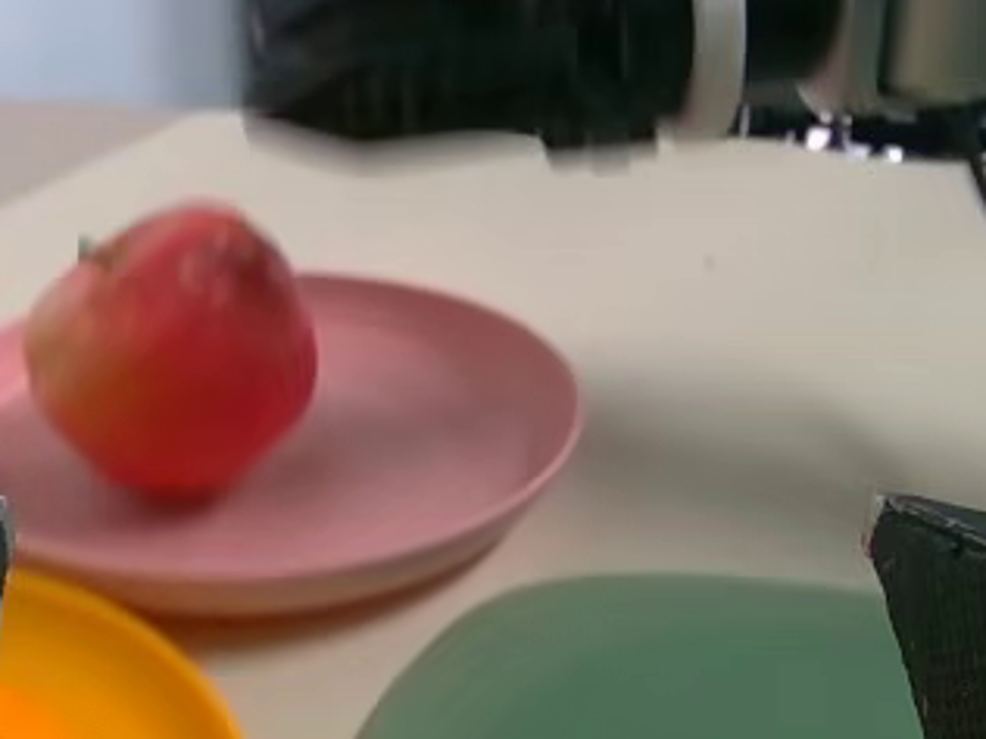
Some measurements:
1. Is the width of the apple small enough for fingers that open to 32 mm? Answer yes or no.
No
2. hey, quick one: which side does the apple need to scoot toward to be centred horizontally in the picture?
Right
